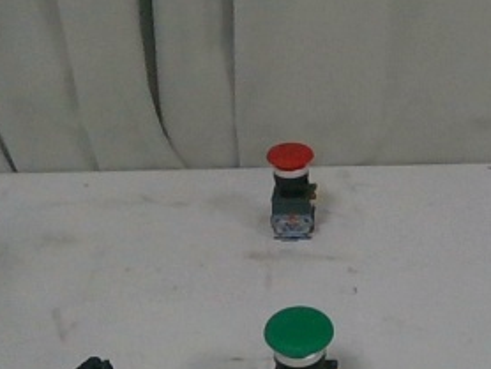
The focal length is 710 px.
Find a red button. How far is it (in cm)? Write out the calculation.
Position in the image: (288, 158)
Edges: (267, 157), (313, 157)
Apparent size = 313 - 267 = 46 px
Actual size ≈ 3.7 cm
Distance from the camera = focal length × actual size / apparent size = 710 × 3.7 / 46 = 57.1 cm
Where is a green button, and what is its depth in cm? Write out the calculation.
Position in the image: (297, 331)
Edges: (265, 332), (332, 332)
Apparent size = 332 - 265 = 67 px
Actual size ≈ 3.7 cm
Distance from the camera = focal length × actual size / apparent size = 710 × 3.7 / 67 = 39.2 cm
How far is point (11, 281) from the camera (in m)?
0.564
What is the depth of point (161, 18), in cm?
60.8
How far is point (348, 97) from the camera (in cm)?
65.6
